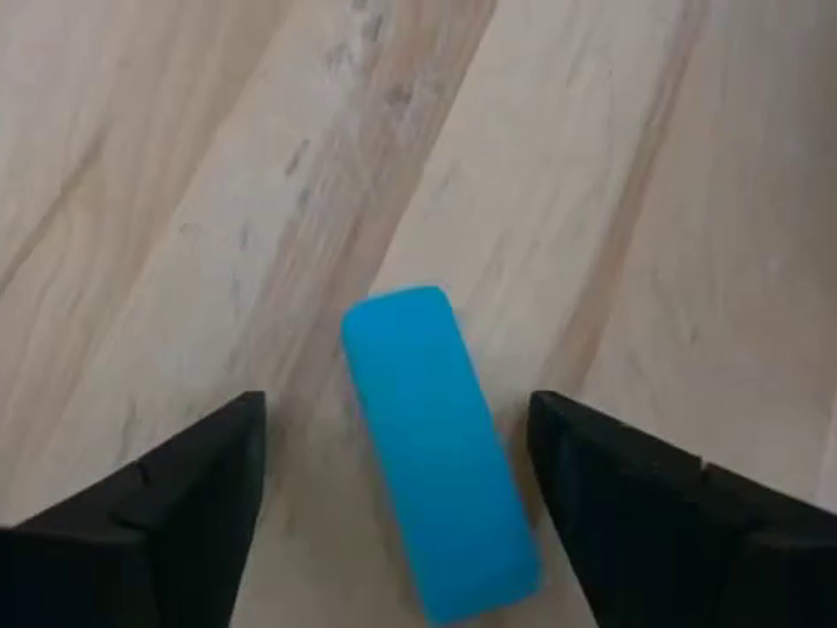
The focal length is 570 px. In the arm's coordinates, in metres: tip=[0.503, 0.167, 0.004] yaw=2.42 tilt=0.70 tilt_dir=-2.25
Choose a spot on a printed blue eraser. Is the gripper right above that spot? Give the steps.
Printed blue eraser: at (428, 412)
Where the gripper would land: (396, 412)
Gap right in the picture: about 0.006 m
Gap up in the picture: about -0.002 m
Picture right, in the arm's axes = (cos(yaw), sin(yaw)) = (cos(2.42), sin(2.42)) = (-0.751, 0.661)
Picture up, in the arm's axes = (-sin(yaw), cos(yaw)) = (-0.661, -0.751)
Move = gap right * picture right + gap up * picture up = 0.006 * (-0.751, 0.661) + (-0.002) * (-0.661, -0.751) = (-0.003, 0.005) m
Goal = tip + move = (0.503, 0.167) + (-0.003, 0.005) = (0.500, 0.172) m
Distance to move = sqrt((-0.003)^2 + 0.005^2) = 0.006 m
Lined up (within 0.02 m)? 0.006 < 0.02, so yes
